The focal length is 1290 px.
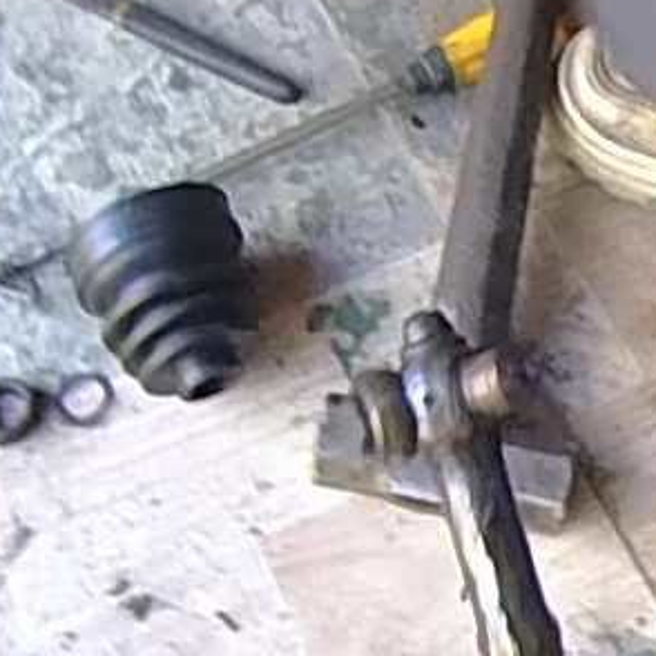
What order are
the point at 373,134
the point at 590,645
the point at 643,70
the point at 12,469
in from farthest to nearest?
the point at 373,134
the point at 12,469
the point at 590,645
the point at 643,70

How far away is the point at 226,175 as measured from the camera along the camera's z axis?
65.2 cm

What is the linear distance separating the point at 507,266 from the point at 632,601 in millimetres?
153

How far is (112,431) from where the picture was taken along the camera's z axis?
0.60m

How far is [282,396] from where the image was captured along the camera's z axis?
59.4 cm

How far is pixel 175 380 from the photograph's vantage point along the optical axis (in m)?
0.56

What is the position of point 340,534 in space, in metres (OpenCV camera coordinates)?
(0.005, 0.090, 0.564)

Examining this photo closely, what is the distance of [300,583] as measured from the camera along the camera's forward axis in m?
0.56

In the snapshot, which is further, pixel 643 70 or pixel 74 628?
pixel 74 628

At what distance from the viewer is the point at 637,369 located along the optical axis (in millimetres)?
595

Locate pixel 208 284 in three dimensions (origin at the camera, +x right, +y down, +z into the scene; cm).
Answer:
(-5.1, -1.9, 55.8)

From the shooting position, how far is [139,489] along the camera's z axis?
1.908 feet

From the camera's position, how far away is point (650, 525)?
0.56 meters

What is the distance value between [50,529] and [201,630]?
0.270 ft

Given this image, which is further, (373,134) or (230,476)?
(373,134)

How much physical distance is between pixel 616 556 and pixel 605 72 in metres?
0.22

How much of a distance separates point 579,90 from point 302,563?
0.25 metres

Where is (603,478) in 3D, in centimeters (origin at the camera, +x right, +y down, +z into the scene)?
(12.2, 6.6, 56.9)

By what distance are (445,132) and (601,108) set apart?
92 mm

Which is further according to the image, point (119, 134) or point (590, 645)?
point (119, 134)

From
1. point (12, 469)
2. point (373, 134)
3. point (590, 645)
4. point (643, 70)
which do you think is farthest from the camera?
point (373, 134)

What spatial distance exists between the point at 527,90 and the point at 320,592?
9.80 inches

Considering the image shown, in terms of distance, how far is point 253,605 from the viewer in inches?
21.82
